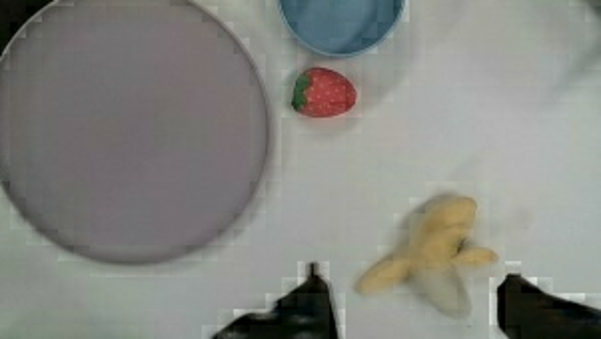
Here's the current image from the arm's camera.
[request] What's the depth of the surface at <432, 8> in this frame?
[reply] Around 58.2 cm
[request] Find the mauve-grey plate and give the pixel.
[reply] <128, 124>
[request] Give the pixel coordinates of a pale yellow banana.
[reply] <436, 248>
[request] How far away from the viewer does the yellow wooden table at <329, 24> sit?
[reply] This photo doesn't show any yellow wooden table.
